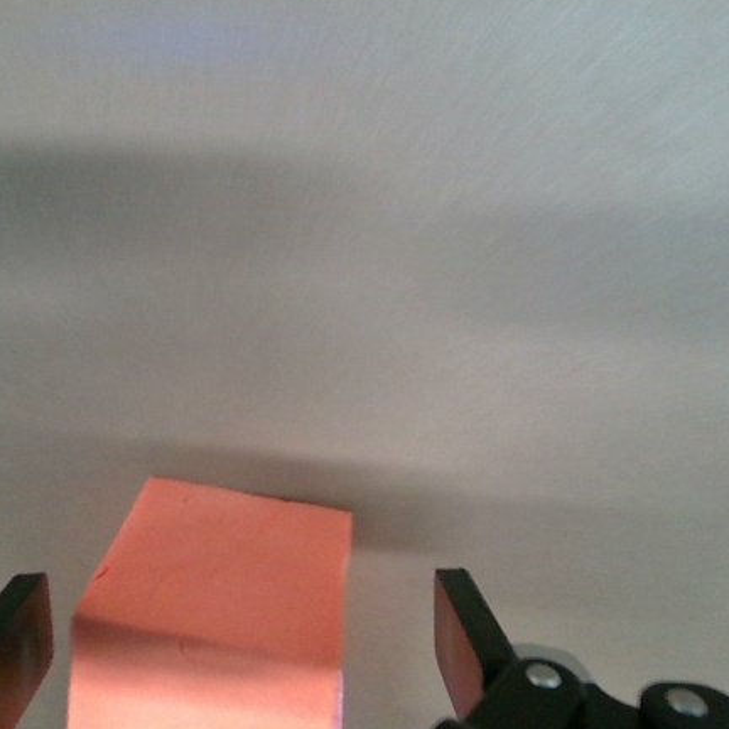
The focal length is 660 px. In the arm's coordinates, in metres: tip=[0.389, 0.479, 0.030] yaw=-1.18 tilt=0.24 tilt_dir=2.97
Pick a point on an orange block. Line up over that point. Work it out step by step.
Orange block: pixel (218, 611)
Spot straight below the gripper: (244, 579)
Error right in the picture ≈ -0.001 m
Error up in the picture ≈ 0.007 m, after correcting for the viewing angle (in raw pixels, the point is below the landing spot)
Picture right, in the arm's axes = (cos(yaw), sin(yaw)) = (cos(-1.18), sin(-1.18)) = (0.381, -0.925)
Picture up, in the arm's axes = (-sin(yaw), cos(yaw)) = (0.925, 0.381)
Move = error right × picture right + error up × picture up = -0.001 × (0.381, -0.925) + 0.007 × (0.925, 0.381) = (0.006, 0.004) m
Goal = tip + move = (0.389, 0.479) + (0.006, 0.004) = (0.395, 0.483) m
Length of the move = √(0.006² + 0.004²) = 0.007 m
Lined up before the move (within 0.02 m)? 0.007 < 0.02, so yes
